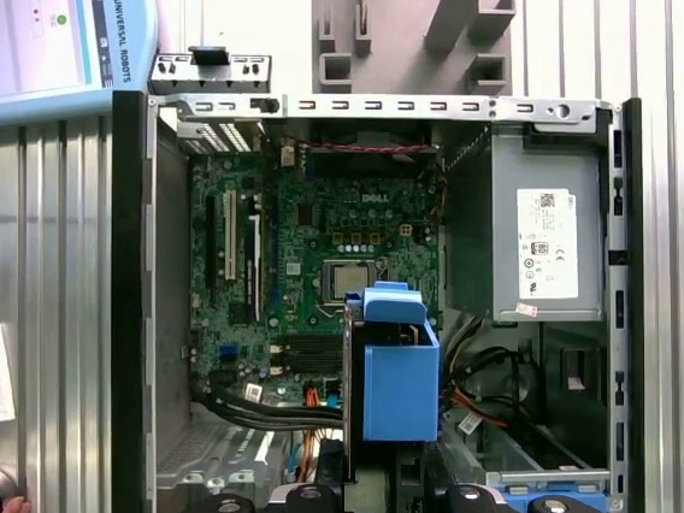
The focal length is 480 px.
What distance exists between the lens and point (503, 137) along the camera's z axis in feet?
1.103

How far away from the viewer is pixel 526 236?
333mm

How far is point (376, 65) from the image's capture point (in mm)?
491

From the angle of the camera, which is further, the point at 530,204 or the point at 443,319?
the point at 443,319

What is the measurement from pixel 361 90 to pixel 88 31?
0.877 feet

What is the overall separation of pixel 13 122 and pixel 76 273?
15.7cm

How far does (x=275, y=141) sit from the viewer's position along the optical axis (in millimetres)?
430

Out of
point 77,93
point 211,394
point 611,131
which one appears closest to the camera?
point 611,131

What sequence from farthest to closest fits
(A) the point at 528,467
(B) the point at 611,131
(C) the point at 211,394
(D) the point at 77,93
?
(D) the point at 77,93, (C) the point at 211,394, (A) the point at 528,467, (B) the point at 611,131

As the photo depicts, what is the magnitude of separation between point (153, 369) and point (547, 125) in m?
0.313

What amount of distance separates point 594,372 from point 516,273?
9.0cm

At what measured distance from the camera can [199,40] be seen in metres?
0.495

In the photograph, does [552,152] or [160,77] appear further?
[160,77]

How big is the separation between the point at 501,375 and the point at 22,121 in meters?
0.536

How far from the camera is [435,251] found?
0.474m

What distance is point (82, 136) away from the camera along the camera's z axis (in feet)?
1.610

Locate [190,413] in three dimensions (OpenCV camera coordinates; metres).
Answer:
(-0.149, 0.155, 0.469)

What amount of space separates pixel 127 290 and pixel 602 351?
12.91 inches

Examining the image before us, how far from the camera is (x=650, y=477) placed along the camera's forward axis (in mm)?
483

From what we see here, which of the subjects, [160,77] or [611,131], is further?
[160,77]

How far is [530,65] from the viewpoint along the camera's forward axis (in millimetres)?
501

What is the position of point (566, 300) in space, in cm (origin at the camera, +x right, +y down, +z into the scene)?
(15.9, 3.1, 33.1)

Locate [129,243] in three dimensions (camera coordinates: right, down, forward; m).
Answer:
(-0.139, -0.008, 0.314)
